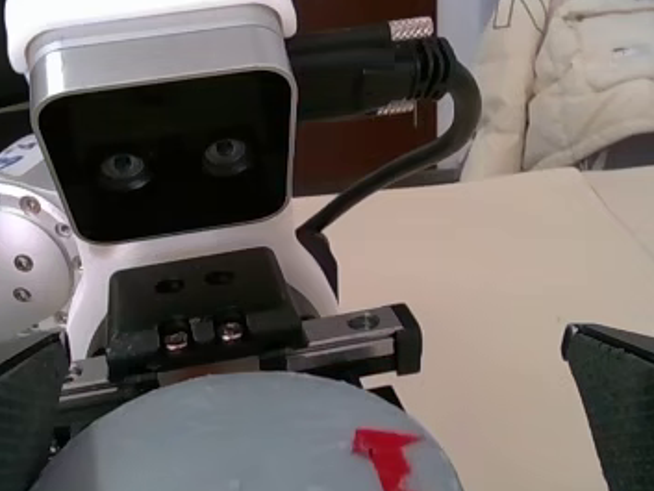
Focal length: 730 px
From the viewpoint of this photo, the spot at <634, 247> is 56.1 cm away.
The spot at <628, 8> lies at roughly 114.4 cm from the camera.
In camera coordinates, the spot at <260, 88> has a depth of 11.7 cm.
For the spot at <628, 360> versus the spot at <276, 278>, the deeper object is the spot at <276, 278>.
The spot at <595, 386> has a depth from the camera of 9.6 cm.
